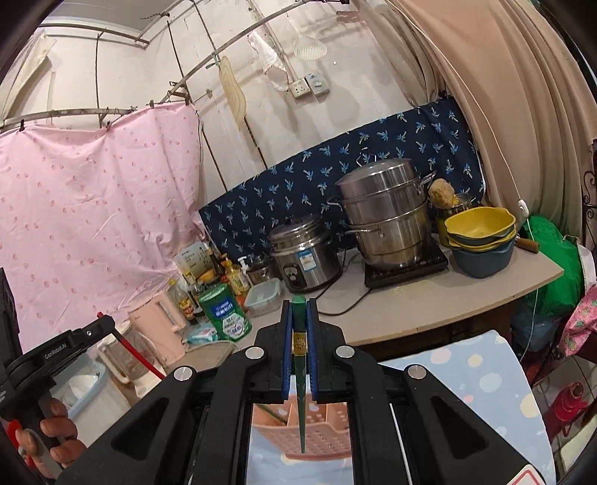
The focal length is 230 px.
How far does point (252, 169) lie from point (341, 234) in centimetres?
58.6

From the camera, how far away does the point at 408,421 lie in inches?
2.02

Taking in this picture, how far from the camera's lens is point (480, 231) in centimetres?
57.8

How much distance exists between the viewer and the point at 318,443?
0.27 m

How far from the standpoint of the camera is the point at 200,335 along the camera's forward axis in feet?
2.61

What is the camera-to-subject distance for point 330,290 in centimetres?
85.3

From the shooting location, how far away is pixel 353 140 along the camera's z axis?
35.21 inches

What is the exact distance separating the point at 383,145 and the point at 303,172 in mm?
379

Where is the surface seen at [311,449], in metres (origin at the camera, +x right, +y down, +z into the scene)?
(0.019, 0.332, 0.280)

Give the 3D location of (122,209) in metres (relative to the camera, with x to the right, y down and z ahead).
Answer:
(-0.792, -0.184, 0.799)

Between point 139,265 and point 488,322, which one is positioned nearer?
point 488,322

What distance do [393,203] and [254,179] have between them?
0.71 metres

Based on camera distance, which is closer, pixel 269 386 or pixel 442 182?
pixel 269 386

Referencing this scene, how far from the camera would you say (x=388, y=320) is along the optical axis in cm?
55.7

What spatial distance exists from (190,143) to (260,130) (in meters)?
0.42

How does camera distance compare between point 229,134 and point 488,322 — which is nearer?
point 488,322

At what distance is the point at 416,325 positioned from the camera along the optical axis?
49.0 cm
